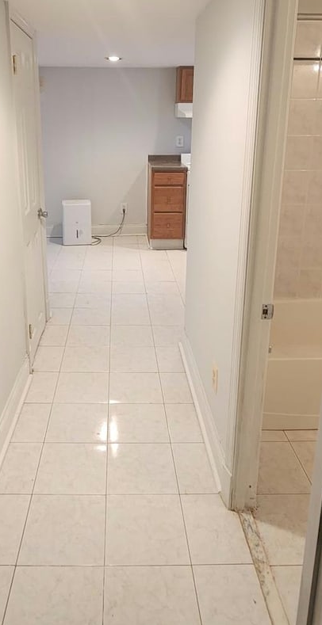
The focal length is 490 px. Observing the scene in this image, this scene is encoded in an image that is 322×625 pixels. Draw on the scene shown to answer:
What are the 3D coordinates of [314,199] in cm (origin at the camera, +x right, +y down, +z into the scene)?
(89, -67, 289)

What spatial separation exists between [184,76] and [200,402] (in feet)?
13.8

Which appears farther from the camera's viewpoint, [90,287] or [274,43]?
[90,287]

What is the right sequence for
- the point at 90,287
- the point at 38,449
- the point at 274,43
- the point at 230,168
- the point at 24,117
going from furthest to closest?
the point at 90,287 > the point at 24,117 > the point at 38,449 > the point at 230,168 > the point at 274,43

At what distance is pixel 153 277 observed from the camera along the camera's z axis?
4875 mm

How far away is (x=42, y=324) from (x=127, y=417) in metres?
1.26

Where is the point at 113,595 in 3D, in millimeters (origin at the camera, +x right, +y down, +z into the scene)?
(-163, 952, 1731)

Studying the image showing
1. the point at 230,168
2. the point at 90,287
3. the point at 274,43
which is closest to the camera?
the point at 274,43

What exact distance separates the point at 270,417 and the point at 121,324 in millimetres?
1540

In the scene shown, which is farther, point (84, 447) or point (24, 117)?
point (24, 117)

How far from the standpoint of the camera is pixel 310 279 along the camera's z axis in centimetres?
304

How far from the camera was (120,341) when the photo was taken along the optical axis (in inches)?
140

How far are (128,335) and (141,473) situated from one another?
1.46 metres

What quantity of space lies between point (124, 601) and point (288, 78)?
1808mm

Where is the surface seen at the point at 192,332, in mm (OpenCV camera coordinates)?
(194, 119, 3150)

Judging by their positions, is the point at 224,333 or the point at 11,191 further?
the point at 11,191

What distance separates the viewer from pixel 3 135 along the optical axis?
2.40 m

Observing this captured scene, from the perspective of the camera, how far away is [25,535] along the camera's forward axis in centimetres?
195

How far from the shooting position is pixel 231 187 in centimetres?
199

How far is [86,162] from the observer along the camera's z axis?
6.03m

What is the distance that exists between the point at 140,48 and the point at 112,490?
3.54 metres

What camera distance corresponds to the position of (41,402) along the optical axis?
2823 mm

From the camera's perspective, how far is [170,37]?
3474mm
